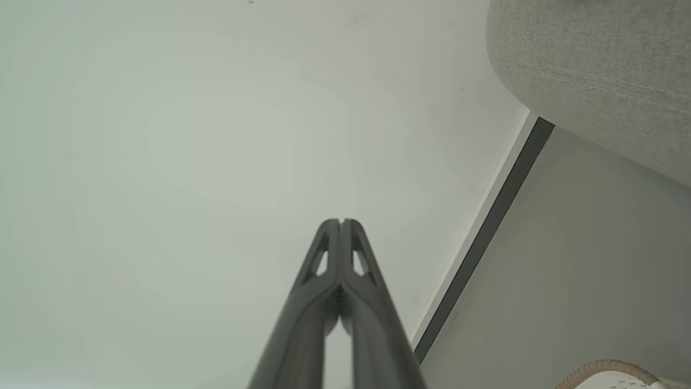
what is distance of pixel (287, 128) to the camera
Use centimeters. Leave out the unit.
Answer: 61.8
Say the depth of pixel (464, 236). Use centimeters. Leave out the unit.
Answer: 75.9
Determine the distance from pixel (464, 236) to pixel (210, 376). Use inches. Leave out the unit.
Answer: 29.2
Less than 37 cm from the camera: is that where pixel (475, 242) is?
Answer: no
